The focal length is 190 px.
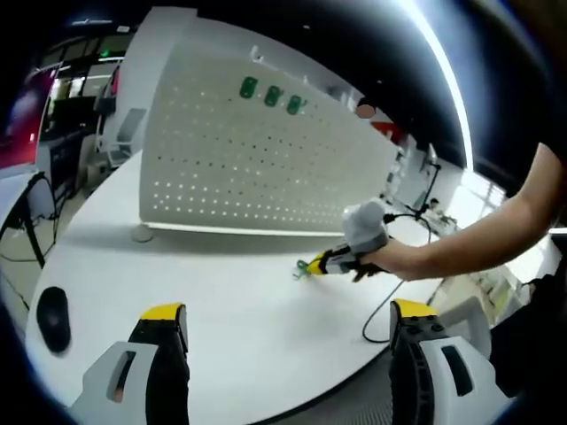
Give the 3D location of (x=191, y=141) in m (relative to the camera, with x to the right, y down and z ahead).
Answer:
(-0.173, -0.138, 0.293)

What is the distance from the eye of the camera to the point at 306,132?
388 mm

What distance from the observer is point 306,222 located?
534mm

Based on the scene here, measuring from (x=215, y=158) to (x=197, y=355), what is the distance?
0.328m

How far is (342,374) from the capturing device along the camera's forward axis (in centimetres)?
19.1

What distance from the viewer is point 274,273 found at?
0.361 m

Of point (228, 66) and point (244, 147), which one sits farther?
point (244, 147)

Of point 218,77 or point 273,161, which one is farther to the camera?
point 273,161

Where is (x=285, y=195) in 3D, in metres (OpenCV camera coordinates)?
(-0.002, -0.052, 0.452)

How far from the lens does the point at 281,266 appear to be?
1.277ft

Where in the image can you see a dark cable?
[364,332]

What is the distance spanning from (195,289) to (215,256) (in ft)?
0.316

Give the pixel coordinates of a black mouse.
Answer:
(53, 320)

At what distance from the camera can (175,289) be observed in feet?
0.782

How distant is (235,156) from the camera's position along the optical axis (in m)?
0.349

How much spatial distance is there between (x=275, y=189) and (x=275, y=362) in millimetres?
348

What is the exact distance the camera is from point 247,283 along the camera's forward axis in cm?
31.1

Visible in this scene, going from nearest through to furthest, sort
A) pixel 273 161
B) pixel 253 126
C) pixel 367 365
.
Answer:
pixel 367 365
pixel 253 126
pixel 273 161

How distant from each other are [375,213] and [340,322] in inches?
7.83
